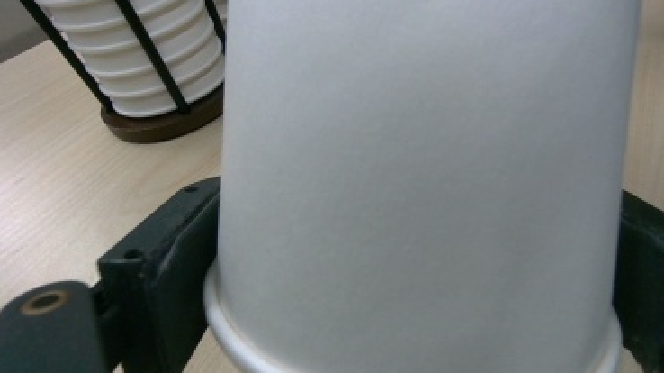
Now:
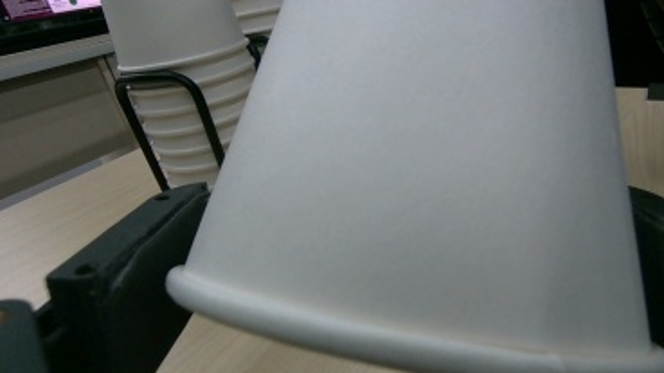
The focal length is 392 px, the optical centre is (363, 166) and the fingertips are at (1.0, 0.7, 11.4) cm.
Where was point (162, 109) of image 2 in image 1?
out of view
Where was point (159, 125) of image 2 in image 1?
[70, 18]
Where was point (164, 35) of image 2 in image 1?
out of view
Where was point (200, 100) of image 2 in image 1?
out of view
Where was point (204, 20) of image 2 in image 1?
out of view
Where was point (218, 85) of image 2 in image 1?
out of view
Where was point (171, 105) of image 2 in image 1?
out of view
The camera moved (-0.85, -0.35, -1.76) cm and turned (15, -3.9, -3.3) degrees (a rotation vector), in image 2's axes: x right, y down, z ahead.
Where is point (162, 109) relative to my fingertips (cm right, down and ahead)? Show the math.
Same point in image 1: out of view, so can't triangulate
Depth: about 25.0 cm
Right of the camera = (x - centre x) * depth / focal length = (162 - 363) * 25.0 / 392 = -12.8 cm
Down from the camera = (y - centre y) * depth / focal length = (109 - 166) * 25.0 / 392 = -3.6 cm
From the fingertips = (right, down, depth) - fingertips = (-12.8, -3.6, 25.0) - (1.0, 0.7, 11.4) = (-13.8, -4.3, 13.6) cm
Would the fingertips close on that exact spot? no
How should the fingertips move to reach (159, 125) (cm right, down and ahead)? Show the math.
Same point in image 1: (70, 18)
Lens distortion: small
Without the rotation = (70, 18) rotated by (-15, 3.9, 3.3) degrees = (131, 117)
Parallax in x = 131 - 159 = -28 px
Pixels from centre = 131 - 363 = -232 px
Depth = (focal length * move right - pixels from centre * move ahead) / parallax = (392 * (-0.85) - (-232) * (-1.76)) / (-28) = (-333.2 - 408.32) / (-28) = -741.52 / (-28) = 26.5 cm
Right of the camera = (x - centre x) * depth / focal length = (159 - 363) * 26.5 / 392 = -13.8 cm
Down from the camera = (y - centre y) * depth / focal length = (125 - 166) * 26.5 / 392 = -2.8 cm
From the fingertips = (right, down, depth) - fingertips = (-13.8, -2.8, 26.5) - (1.0, 0.7, 11.4) = (-14.8, -3.5, 15.1) cm
Would the fingertips close on that exact spot? no
